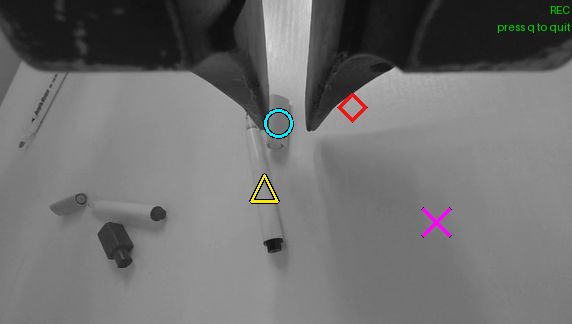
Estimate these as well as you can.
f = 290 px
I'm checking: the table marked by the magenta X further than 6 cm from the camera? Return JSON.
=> {"value": true}
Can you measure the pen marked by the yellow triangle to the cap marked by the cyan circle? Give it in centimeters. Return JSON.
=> {"value_cm": 3.9}
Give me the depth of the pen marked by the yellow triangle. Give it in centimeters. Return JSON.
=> {"value_cm": 15.4}
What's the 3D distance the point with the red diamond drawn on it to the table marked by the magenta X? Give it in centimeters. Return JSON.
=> {"value_cm": 6.8}
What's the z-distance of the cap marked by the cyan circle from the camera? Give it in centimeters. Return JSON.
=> {"value_cm": 16.6}
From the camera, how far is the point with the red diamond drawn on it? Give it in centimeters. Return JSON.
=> {"value_cm": 15.1}
